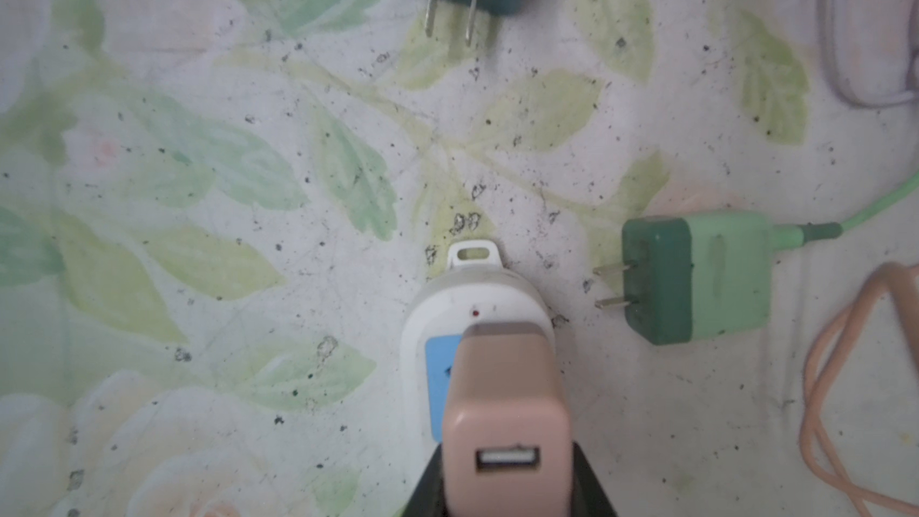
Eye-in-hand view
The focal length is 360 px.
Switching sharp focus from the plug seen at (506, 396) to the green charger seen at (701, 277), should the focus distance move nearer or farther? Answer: Farther
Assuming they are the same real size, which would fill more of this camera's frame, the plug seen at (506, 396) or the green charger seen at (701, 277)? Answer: The plug
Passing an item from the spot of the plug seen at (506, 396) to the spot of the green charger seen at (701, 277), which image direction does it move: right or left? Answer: Right
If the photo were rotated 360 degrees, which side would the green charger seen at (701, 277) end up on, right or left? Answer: Right
